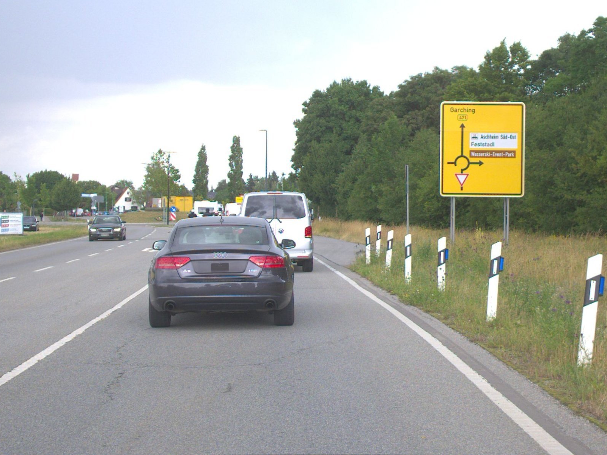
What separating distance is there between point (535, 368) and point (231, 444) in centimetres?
438

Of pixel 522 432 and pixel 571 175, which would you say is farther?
pixel 571 175

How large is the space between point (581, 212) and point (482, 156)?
10.7 metres

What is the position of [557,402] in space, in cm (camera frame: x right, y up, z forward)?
(198, -136, 1011)

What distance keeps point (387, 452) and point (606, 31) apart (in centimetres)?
7433

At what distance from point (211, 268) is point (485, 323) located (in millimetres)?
3469

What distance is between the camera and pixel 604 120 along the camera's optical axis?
5108cm

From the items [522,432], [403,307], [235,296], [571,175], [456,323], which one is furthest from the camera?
[571,175]

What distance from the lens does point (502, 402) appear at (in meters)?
10.2

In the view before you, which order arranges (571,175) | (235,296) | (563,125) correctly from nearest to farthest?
(235,296)
(571,175)
(563,125)

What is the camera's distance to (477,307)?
19.2 m

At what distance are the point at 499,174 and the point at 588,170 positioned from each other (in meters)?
11.3

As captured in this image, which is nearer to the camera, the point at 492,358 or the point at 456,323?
the point at 492,358

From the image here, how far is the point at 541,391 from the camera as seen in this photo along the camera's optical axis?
10.7 meters

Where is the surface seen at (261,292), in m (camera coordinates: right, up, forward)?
(-0.49, -0.77, 15.43)

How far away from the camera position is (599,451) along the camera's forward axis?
818 cm

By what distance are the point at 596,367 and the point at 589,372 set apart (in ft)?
1.39

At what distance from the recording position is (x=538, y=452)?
8124 mm

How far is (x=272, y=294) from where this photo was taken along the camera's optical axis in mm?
15454

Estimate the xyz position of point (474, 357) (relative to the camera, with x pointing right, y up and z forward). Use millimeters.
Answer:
(1715, -1300, 13041)

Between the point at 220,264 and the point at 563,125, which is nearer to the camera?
the point at 220,264

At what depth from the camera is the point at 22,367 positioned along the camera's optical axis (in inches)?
493

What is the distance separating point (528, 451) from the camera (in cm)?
816
